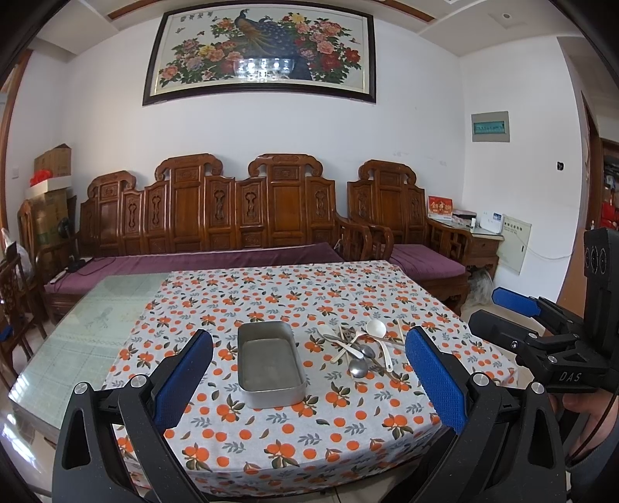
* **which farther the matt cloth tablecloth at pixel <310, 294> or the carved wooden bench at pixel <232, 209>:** The carved wooden bench.
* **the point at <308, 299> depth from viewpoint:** 76.0 centimetres.
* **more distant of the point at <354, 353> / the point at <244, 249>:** The point at <244, 249>.
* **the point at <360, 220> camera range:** 159.3 centimetres.
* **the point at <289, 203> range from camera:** 162.0 centimetres.
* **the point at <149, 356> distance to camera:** 45.2 centimetres.
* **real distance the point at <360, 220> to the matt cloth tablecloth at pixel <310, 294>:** 95.7 centimetres.
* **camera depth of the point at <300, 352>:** 52.9 centimetres.
